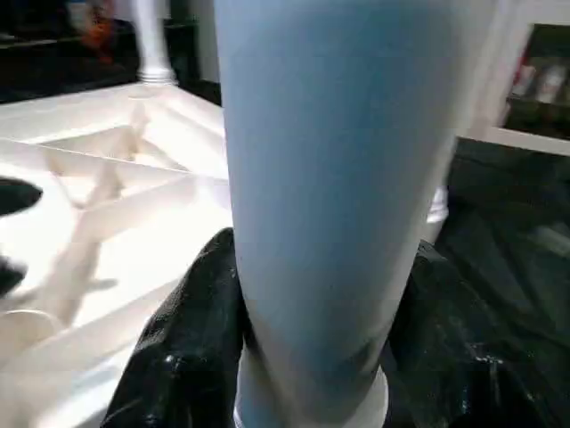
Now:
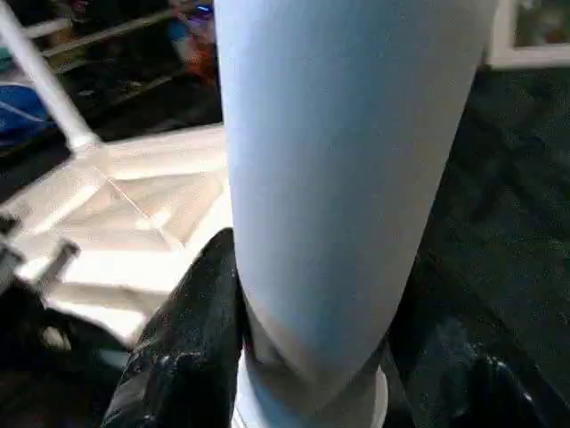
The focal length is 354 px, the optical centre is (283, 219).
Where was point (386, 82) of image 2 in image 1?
[381, 152]
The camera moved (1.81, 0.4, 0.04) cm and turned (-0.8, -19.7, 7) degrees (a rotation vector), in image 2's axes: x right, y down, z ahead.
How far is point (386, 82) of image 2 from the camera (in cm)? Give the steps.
In image 1: (381, 152)
Lens distortion: small
Corrected for the turn = (381, 152) rotated by (0.8, 19.7, -7) degrees = (521, 113)
Parallax in x = 521 - 386 = 135 px
Pixels from centre = 521 - 283 = 238 px
Depth = (focal length × move right - pixels from centre × move ahead) / parallax = (354 × 1.81 - 238 × 0.04) / 135 = (640.74 - 9.52) / 135 = 631.22 / 135 = 4.7 cm
